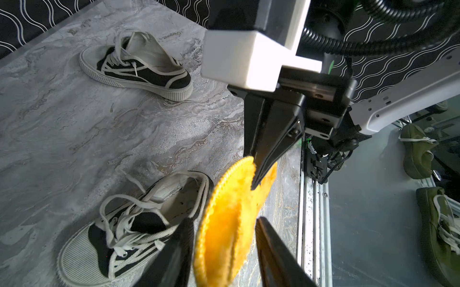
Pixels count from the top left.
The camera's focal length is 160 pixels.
### Quick one: fingertip distance to the shoe at pixel (x=133, y=64)?
~0.334 m

